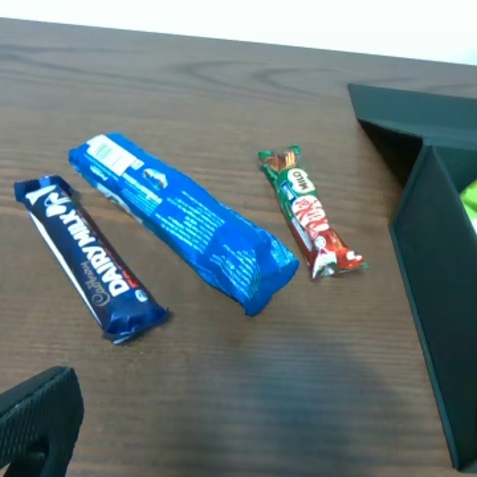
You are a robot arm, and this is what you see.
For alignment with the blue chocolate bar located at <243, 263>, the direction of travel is left.
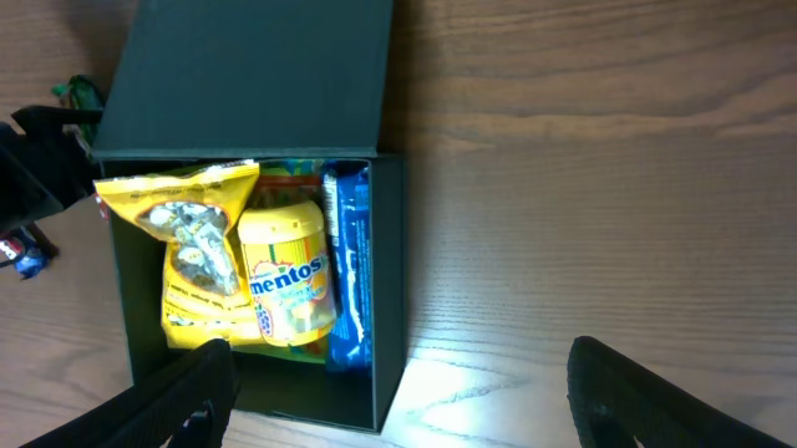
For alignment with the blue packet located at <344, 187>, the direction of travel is left.
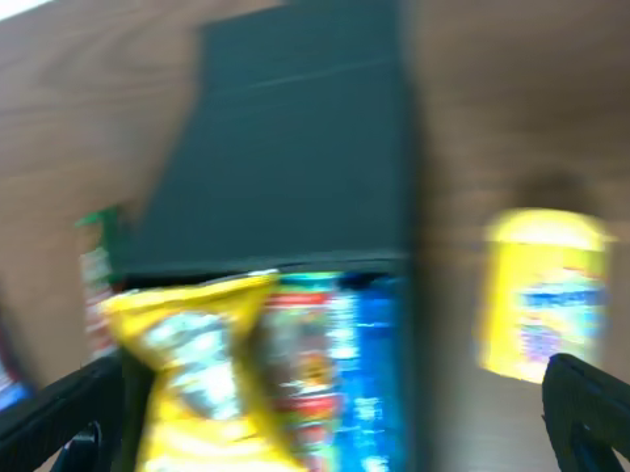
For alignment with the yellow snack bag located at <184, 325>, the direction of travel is left.
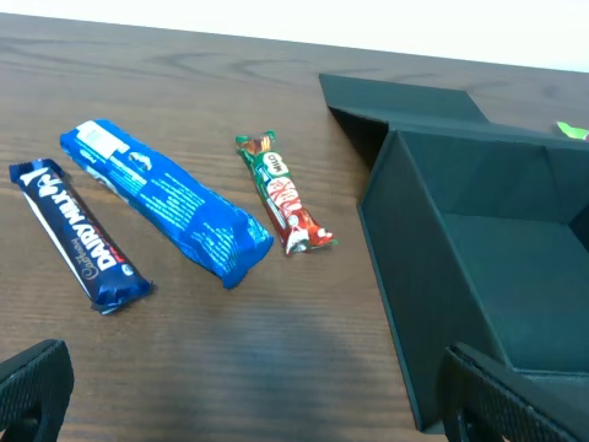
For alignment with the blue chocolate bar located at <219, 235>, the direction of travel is left.
